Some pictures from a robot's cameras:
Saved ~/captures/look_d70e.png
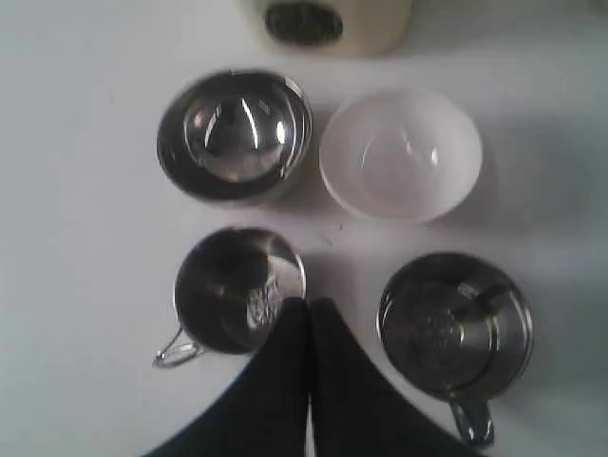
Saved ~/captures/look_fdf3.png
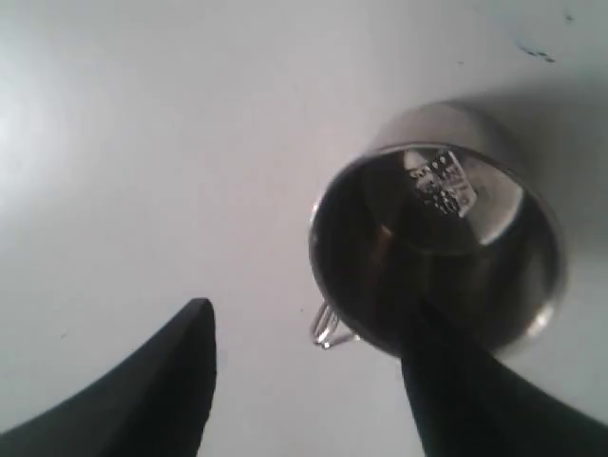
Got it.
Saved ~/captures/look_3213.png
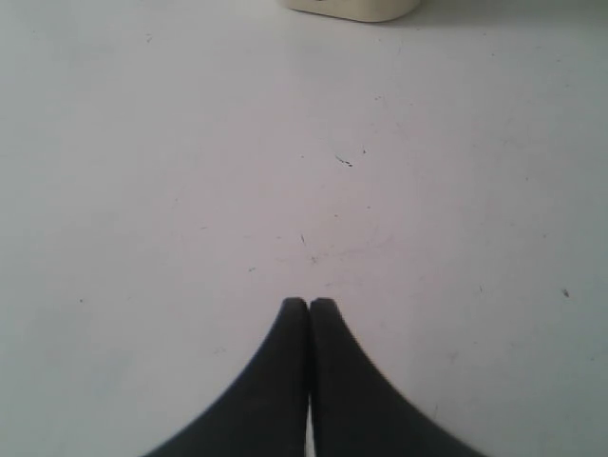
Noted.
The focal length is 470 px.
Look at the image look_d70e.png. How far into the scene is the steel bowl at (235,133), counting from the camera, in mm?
360 mm.
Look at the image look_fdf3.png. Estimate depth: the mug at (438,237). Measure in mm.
239 mm.
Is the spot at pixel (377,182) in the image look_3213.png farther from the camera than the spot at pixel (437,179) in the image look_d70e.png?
No.
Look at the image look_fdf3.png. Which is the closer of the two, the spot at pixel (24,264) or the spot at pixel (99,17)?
The spot at pixel (99,17).
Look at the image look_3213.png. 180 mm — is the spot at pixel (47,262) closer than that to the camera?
No.
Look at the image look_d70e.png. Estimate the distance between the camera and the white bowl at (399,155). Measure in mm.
409 mm.
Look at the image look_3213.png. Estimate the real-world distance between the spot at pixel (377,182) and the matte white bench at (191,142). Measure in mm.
145 mm.
